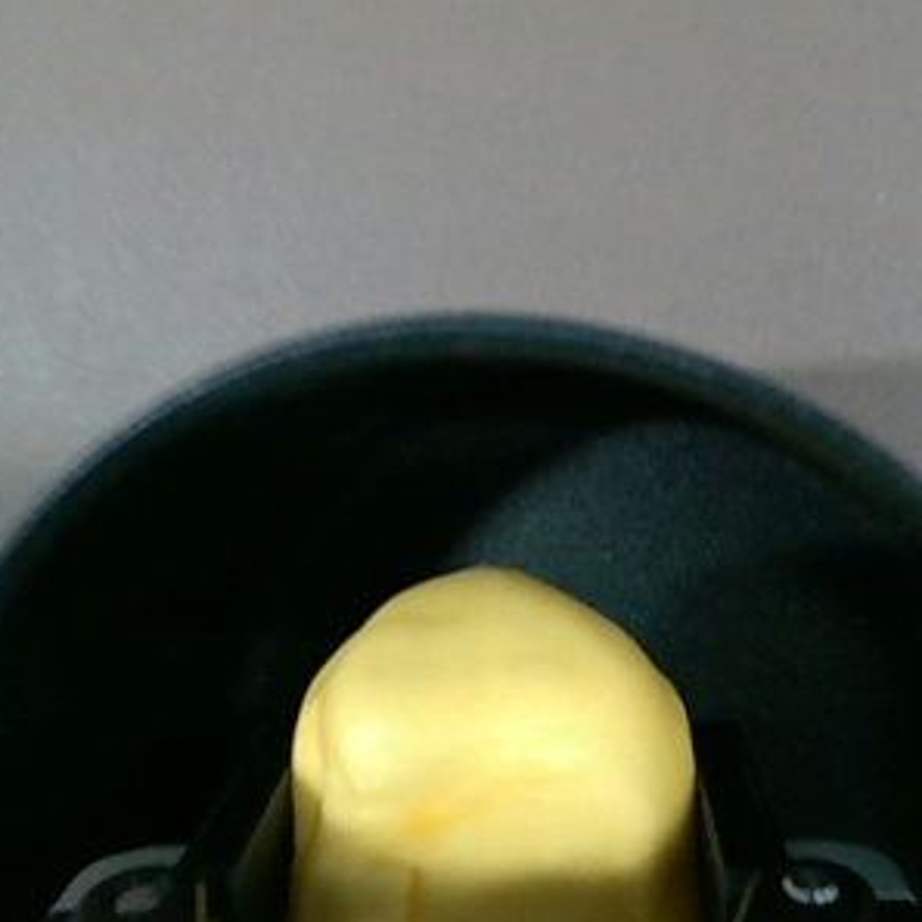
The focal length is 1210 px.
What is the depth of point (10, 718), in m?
0.174
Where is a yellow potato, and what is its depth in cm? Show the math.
Position in the image: (495, 870)
Edges: (296, 827), (693, 827)
Span in the image = 693 - 296 = 397 px
Physical span: about 4.4 cm
Depth = focal length * physical span / span in the image = 1210 * 4.4 / 397 = 13.4 cm
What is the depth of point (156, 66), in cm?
25.4
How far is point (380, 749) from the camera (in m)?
0.133
